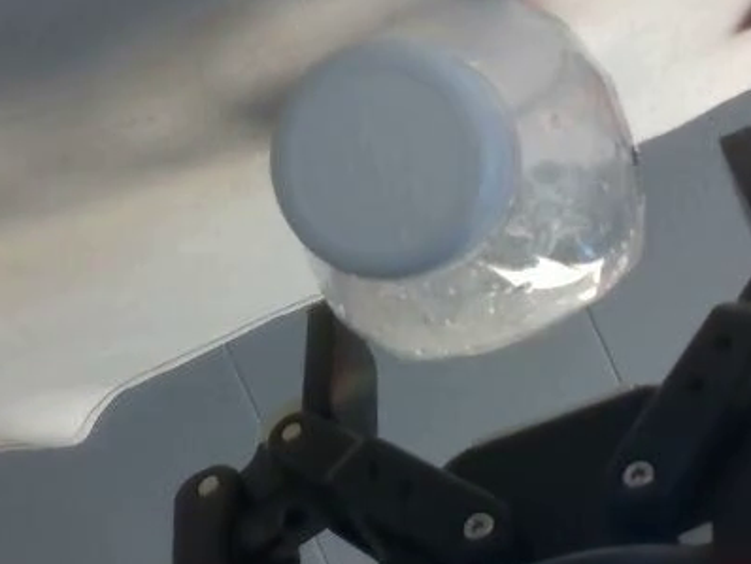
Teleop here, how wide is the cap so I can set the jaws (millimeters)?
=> 33
